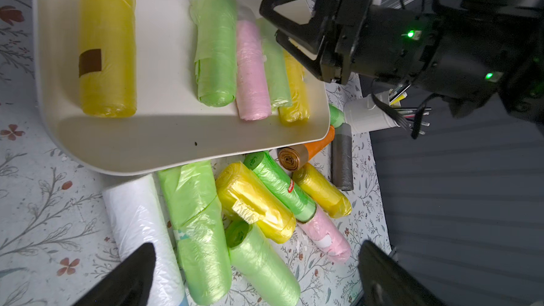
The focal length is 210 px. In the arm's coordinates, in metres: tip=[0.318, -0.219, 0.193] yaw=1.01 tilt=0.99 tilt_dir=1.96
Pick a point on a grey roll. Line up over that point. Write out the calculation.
Grey roll: at (341, 162)
Spot straight below the gripper: (160, 224)
Gap right in the image ≈ 0.385 m
Gap up in the image ≈ 0.094 m
Image right, in the arm's axes = (cos(yaw), sin(yaw)) = (cos(1.01), sin(1.01)) = (0.532, 0.847)
Image up, in the arm's axes = (-sin(yaw), cos(yaw)) = (-0.847, 0.532)
Move = gap right · image right + gap up · image up = 0.385 · (0.532, 0.847) + 0.094 · (-0.847, 0.532) = (0.125, 0.376) m
Goal = tip + move = (0.318, -0.219) + (0.125, 0.376) = (0.443, 0.157) m
Length of the move = √(0.125² + 0.376²) = 0.396 m
Already lined up (within 0.02 m)? 0.396 ≥ 0.02, so no
